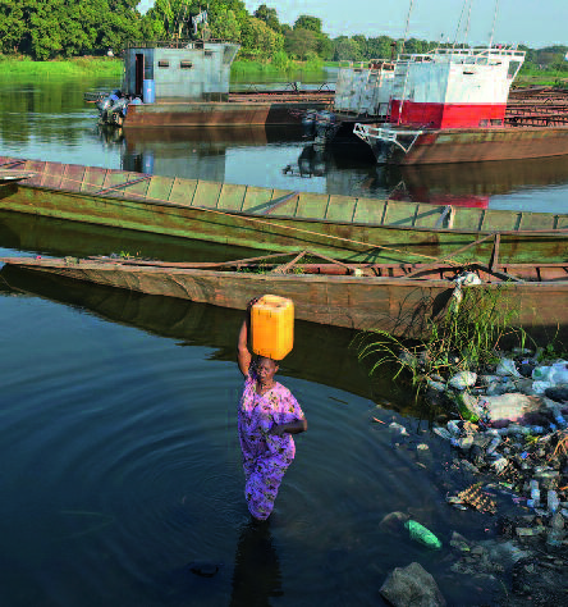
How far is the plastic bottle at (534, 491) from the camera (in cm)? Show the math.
Edge pixels: (534, 479), (535, 507)
Actual size: about 25.2 cm
Apparent size = sqrt((535 - 534)^2 + (507 - 479)^2) = 28 px
Focal length: about 620 px
Distance = focal length * actual size / apparent size = 620 * 25.2 / 28 = 558.0 cm
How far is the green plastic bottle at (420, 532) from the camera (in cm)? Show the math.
Edge pixels: (404, 523), (440, 547)
Actual size: about 34.9 cm
Apparent size = sqrt((440 - 404)^2 + (547 - 523)^2) = 43 px
Distance = focal length * actual size / apparent size = 620 * 34.9 / 43 = 503.2 cm
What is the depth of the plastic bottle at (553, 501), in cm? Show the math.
Edge pixels: (553, 490), (553, 513)
Actual size: about 20.0 cm
Apparent size = 513 - 490 = 23 px
Distance = focal length * actual size / apparent size = 620 * 20.0 / 23 = 539.1 cm
